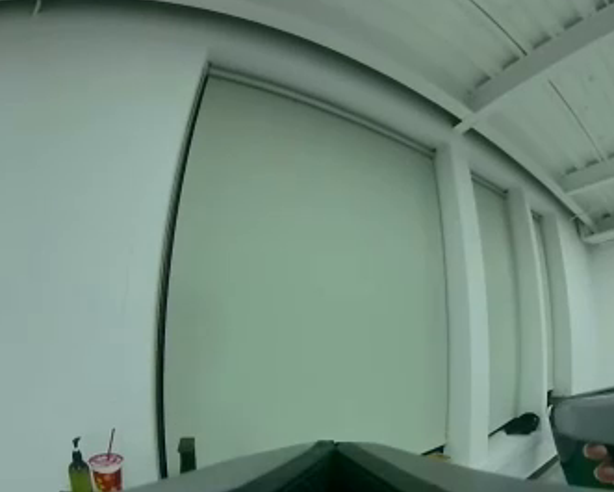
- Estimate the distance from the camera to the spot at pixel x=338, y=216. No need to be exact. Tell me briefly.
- Close to 1.3 meters.
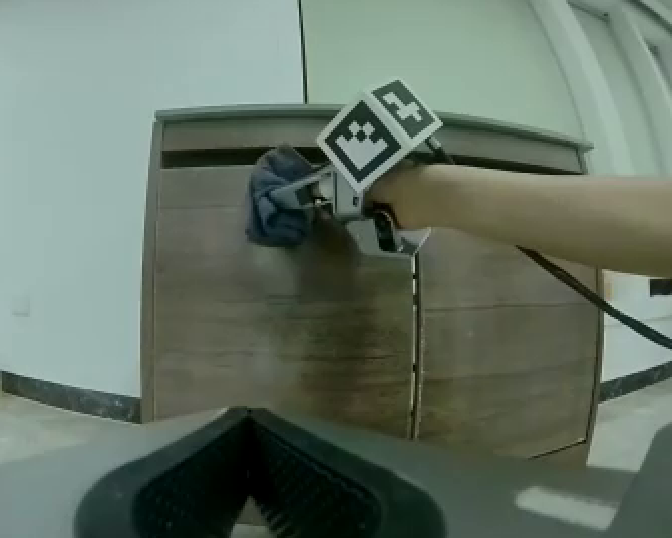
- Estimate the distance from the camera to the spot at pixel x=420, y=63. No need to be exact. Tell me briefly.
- Close to 1.2 meters.
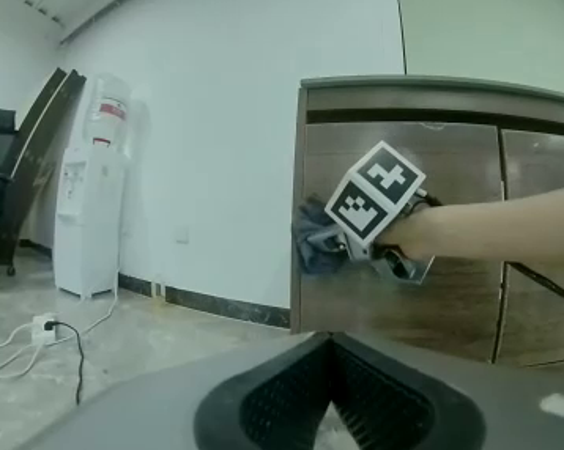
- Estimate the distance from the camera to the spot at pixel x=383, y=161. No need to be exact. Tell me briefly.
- Close to 0.2 meters.
